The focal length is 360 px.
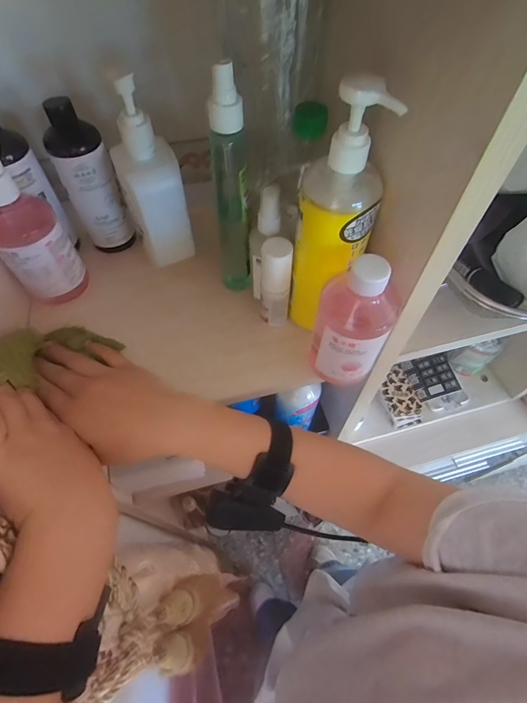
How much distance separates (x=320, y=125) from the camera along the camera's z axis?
30.5 cm

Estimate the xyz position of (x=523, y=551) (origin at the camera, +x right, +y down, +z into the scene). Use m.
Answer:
(0.168, 0.129, 0.234)

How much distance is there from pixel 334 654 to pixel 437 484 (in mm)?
175

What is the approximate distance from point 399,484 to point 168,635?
0.375m

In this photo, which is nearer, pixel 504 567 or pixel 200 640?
pixel 504 567

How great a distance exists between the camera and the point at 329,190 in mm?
273

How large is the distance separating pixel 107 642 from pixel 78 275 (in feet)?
1.224

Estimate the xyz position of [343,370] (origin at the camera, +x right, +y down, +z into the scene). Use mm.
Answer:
(75, 18, 341)

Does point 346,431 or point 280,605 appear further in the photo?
point 280,605

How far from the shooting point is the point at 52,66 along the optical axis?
39.6 centimetres

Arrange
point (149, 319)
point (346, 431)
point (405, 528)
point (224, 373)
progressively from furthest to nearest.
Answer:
point (346, 431) → point (149, 319) → point (224, 373) → point (405, 528)

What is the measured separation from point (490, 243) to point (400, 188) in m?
0.143

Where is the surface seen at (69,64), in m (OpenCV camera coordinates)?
(-0.211, -0.311, 0.396)

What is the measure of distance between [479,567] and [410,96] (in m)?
0.319

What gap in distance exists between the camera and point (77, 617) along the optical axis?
215 millimetres

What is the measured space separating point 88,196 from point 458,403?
26.71 inches

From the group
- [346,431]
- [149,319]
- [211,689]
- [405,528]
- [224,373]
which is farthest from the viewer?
[211,689]

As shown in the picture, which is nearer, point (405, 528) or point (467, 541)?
point (467, 541)

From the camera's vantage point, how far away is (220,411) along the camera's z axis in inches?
12.80

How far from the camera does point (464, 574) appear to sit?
0.258 m

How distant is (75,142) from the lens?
36.2cm

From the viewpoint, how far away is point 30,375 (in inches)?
12.91

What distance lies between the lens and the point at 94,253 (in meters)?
0.465
